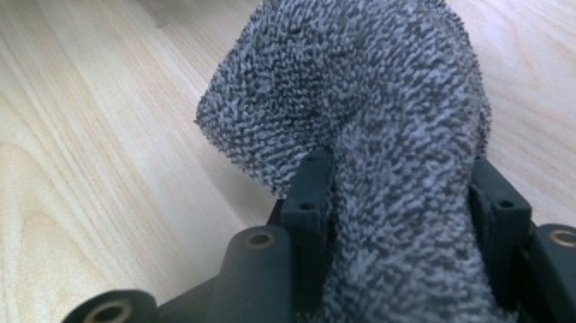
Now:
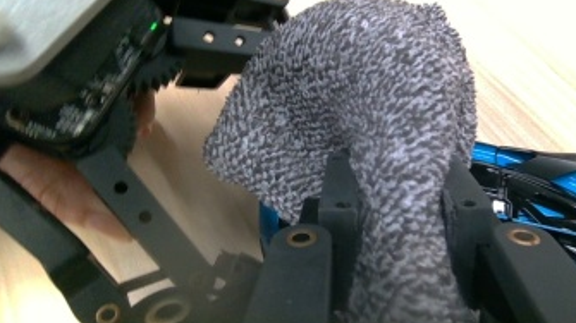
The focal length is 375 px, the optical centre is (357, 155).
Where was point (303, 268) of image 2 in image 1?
on the gripper
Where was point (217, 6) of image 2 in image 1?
out of view
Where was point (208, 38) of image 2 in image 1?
out of view
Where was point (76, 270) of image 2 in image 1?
moved
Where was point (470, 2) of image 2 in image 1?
out of view
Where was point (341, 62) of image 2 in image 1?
moved
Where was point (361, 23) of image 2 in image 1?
moved
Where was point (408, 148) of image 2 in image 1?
moved
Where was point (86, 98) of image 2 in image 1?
out of view
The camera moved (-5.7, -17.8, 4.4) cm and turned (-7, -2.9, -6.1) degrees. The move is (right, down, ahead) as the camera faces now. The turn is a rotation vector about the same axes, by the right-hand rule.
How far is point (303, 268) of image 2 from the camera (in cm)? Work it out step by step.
Match in image 1: it moves with the camera, so can't triangulate
Depth by eye ~ 5.8 cm
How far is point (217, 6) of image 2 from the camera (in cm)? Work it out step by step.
Match in image 1: out of view, so can't triangulate
Depth by eye ~ 12.9 cm
